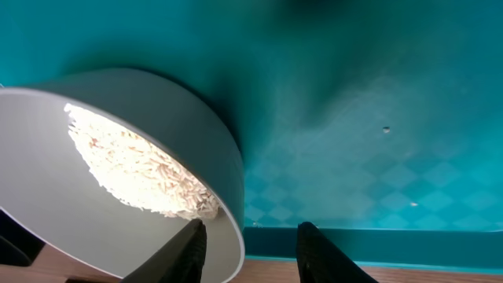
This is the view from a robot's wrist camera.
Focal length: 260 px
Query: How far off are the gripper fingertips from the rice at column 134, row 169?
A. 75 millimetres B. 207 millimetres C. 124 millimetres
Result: A
